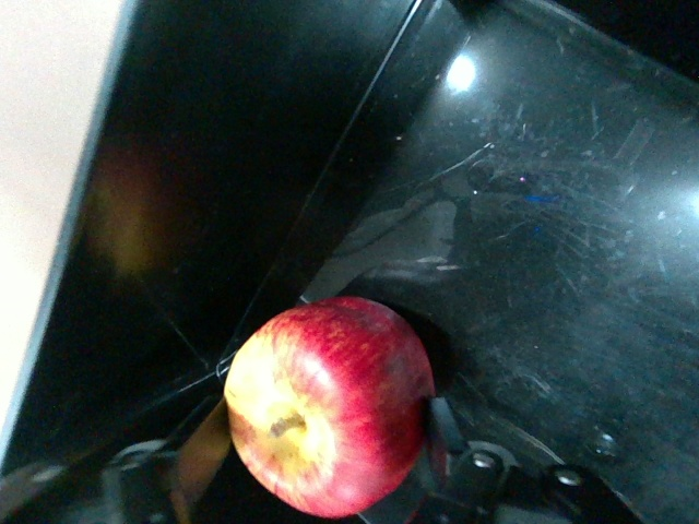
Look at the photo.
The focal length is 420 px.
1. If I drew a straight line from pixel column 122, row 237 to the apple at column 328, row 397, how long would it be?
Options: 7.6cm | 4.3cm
7.6cm
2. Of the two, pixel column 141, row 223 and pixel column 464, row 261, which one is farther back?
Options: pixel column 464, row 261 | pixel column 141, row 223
pixel column 464, row 261
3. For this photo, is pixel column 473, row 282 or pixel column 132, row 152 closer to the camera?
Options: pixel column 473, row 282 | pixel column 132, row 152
pixel column 132, row 152
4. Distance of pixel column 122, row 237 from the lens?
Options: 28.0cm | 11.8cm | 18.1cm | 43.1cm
11.8cm
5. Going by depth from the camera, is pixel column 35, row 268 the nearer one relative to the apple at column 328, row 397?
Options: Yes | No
No
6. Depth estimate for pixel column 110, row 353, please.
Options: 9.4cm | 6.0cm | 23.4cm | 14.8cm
14.8cm
